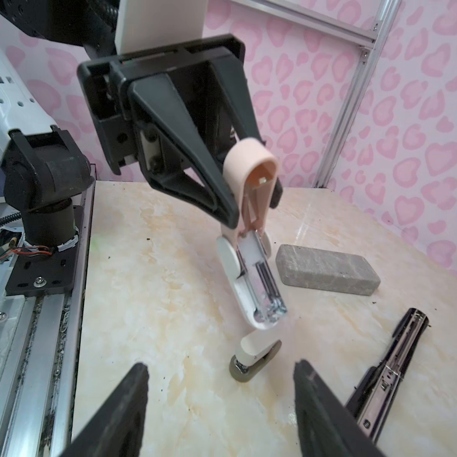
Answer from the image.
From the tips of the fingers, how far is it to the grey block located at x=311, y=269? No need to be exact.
14 in
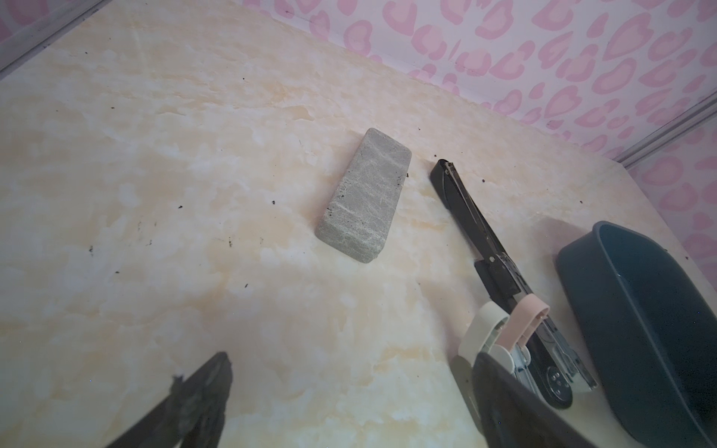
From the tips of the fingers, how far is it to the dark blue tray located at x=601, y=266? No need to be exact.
14 in
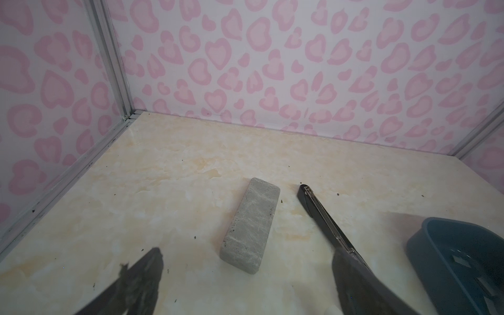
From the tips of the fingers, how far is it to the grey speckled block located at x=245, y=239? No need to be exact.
8 in
